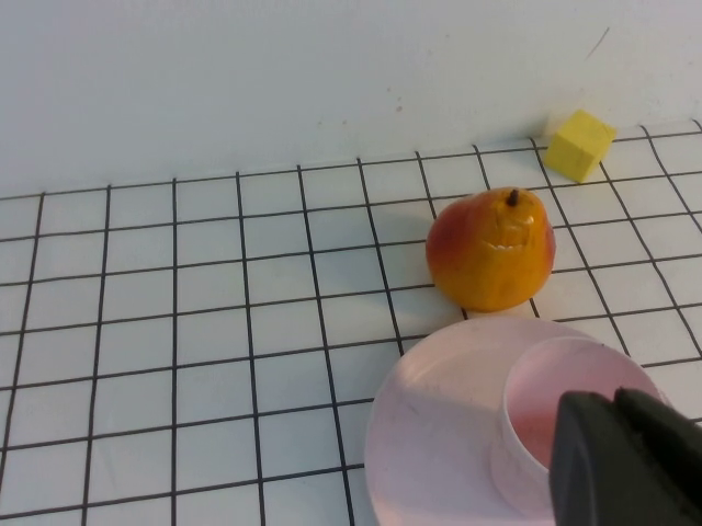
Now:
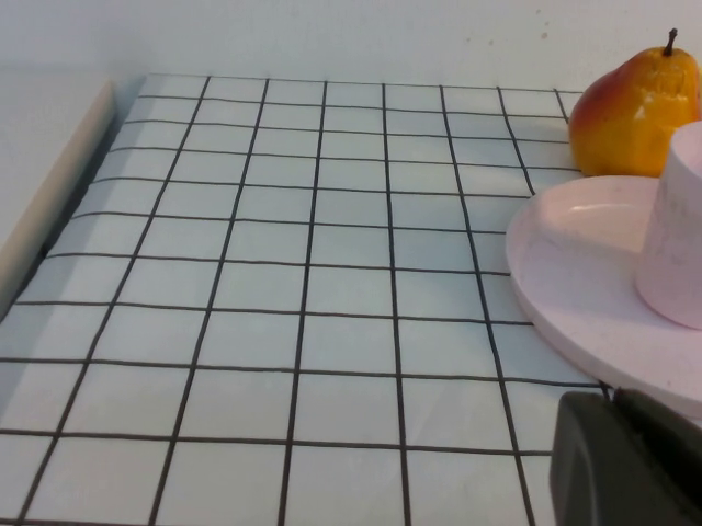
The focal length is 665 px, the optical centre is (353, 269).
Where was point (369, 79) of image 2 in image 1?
[221, 170]
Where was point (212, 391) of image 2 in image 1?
out of view
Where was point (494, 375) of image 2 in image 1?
out of view
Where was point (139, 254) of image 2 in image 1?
[0, 512]
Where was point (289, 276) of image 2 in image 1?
[156, 514]
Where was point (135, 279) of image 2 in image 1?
out of view
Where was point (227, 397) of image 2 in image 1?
out of view
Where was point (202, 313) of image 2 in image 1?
out of view
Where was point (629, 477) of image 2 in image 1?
on the gripper
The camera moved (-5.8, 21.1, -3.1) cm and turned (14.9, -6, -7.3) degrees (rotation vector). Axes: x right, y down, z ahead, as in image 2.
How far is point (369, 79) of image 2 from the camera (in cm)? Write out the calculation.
Match in image 1: (221, 170)
Lens distortion: small
Without the rotation = (221, 170) rotated by (-14.9, 6, 7.3) degrees = (295, 333)
Shift in y = 333 - 79 = 254 px
Pixels from centre = 333 - 269 = 64 px
Depth = (focal length * move down - pixels from centre * move ahead) / shift = (665 * 21.1 - 64 * (-3.1)) / 254 = (14031.5 - (-198.4)) / 254 = 14229.9 / 254 = 56.0 cm
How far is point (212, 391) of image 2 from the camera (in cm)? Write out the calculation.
Match in image 1: out of view, so can't triangulate
Depth ≈ 30.1 cm
